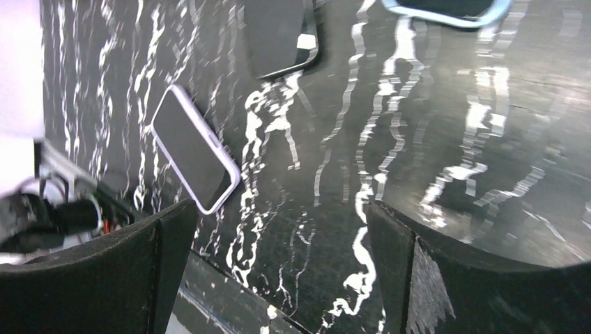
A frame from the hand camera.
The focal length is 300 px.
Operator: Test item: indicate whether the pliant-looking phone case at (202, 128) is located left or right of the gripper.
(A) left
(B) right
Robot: (A)
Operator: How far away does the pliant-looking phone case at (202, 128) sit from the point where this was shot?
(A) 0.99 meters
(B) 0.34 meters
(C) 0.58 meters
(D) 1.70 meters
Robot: (B)
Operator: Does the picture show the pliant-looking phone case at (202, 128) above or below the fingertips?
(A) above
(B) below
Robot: (A)
